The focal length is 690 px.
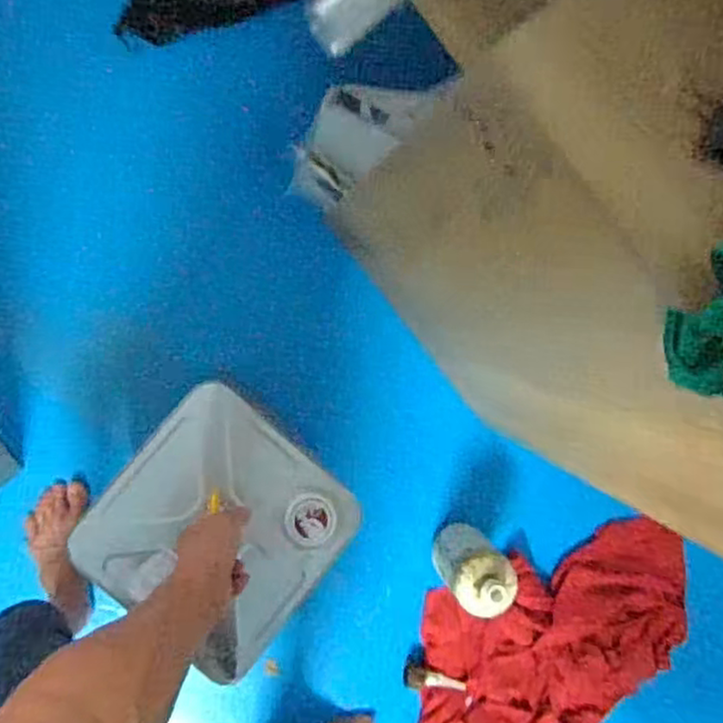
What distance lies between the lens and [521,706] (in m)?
1.256

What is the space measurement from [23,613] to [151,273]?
0.567 m

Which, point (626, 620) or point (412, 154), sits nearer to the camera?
point (412, 154)

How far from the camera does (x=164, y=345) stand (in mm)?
1208

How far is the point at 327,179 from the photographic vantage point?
3.607ft

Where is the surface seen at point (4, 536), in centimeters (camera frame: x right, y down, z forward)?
(-53.7, 25.5, 104.7)

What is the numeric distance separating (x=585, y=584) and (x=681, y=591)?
0.156 m

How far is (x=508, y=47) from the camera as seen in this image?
0.411 m

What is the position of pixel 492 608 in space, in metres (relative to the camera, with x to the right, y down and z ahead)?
(0.187, 0.352, 1.063)

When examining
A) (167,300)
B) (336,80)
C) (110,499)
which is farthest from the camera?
(167,300)

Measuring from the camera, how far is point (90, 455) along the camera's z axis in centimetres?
116.9

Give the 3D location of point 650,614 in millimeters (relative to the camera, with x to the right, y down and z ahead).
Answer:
(488, 420, 1252)

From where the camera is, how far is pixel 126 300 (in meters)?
1.161

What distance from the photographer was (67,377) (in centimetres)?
113.0

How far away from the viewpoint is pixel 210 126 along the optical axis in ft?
3.709

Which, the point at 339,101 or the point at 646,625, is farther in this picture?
the point at 646,625

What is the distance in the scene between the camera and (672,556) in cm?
124.5

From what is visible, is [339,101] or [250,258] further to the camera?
[250,258]

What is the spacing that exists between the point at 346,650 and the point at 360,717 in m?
0.111

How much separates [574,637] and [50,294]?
1.050 metres

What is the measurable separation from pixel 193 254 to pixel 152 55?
342 millimetres

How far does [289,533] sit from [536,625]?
660mm

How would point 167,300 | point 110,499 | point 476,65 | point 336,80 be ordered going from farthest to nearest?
point 167,300
point 336,80
point 110,499
point 476,65
